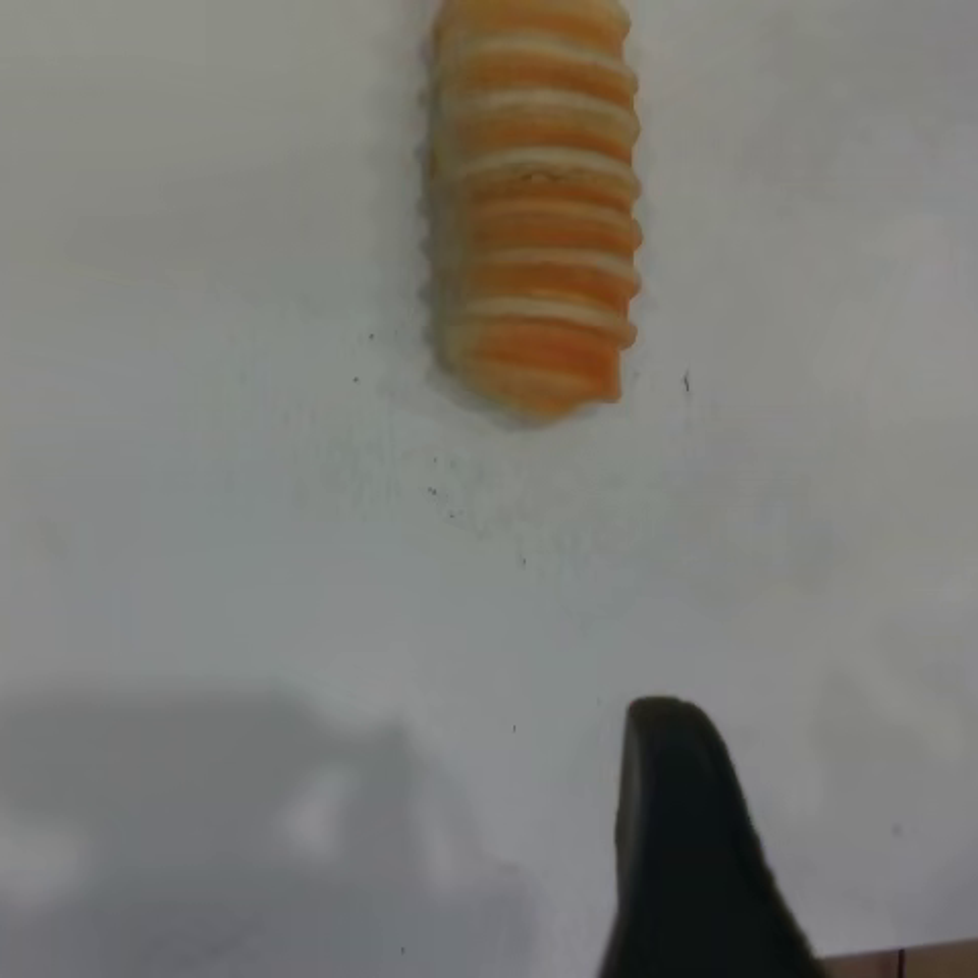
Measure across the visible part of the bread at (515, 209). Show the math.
Actual size: about 6.1 cm
Opposite edges: (432, 209), (630, 209)
Size in the image = 630 - 432 = 198 px
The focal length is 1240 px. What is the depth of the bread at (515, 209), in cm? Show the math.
Distance from the camera = focal length * actual size / size in the image = 1240 * 6.1 / 198 = 38.2 cm
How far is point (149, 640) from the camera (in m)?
0.362
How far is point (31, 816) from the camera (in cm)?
34.8
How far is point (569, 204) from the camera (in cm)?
36.7
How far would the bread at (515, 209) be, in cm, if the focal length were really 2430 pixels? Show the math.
Distance from the camera = focal length * actual size / size in the image = 2430 * 6.1 / 198 = 74.9 cm
